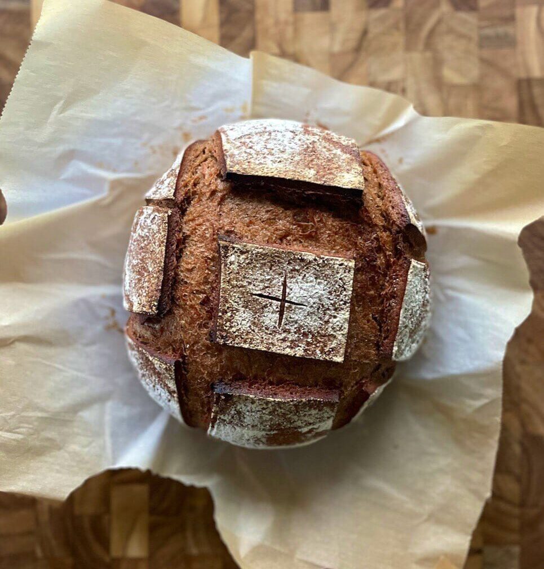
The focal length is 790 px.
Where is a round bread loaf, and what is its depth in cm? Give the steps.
Location: (274, 283)
Opposite edges: (219, 438), (326, 131)
Size in pixels = √((326 − 219)² + (438 − 131)²) = 325 px
Actual size ≈ 20.5 cm
Distance = focal length × actual size / size in pixels = 790 × 20.5 / 325 = 49.8 cm
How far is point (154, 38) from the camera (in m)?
0.55
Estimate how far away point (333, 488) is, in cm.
59.1
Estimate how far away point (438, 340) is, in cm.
59.2
